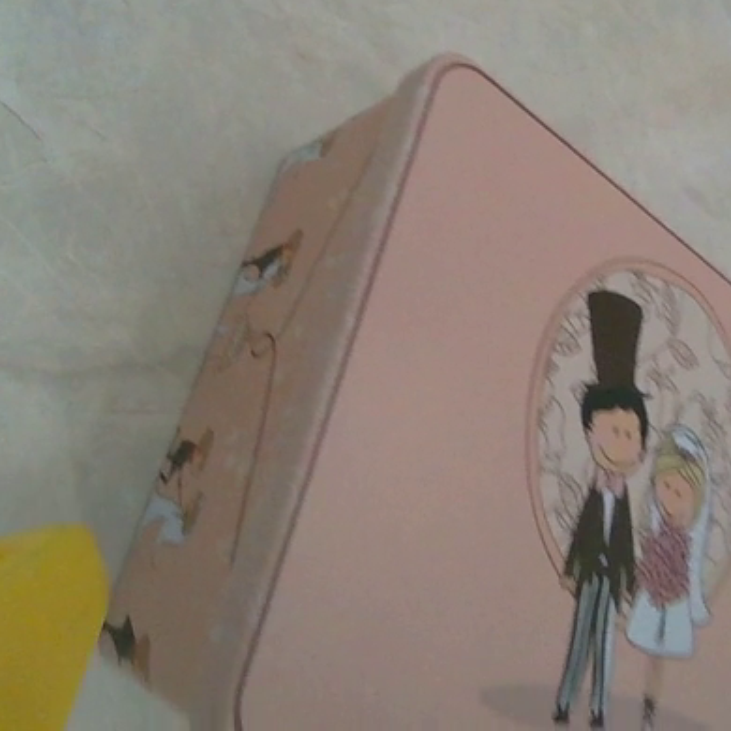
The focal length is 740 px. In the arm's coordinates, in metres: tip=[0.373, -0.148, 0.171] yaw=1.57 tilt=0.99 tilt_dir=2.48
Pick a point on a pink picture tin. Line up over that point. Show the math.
Pink picture tin: at (495, 467)
Where the gripper would land: (88, 522)
Error right in the image ≈ 0.070 m
Error up in the image ≈ 0.013 m
Image right, in the arm's axes = (cos(yaw), sin(yaw)) = (cos(1.57), sin(1.57)) = (0.001, 1.000)
Image up, in the arm's axes = (-sin(yaw), cos(yaw)) = (-1.000, 0.001)
Move = error right × image right + error up × image up = 0.070 × (0.001, 1.000) + 0.013 × (-1.000, 0.001) = (-0.013, 0.070) m
Goal = tip + move = (0.373, -0.148) + (-0.013, 0.070) = (0.360, -0.078) m
Length of the move = √((-0.013)² + 0.070²) = 0.071 m
Lined up to begin with (within 0.02 m)? 0.071 ≥ 0.02, so no
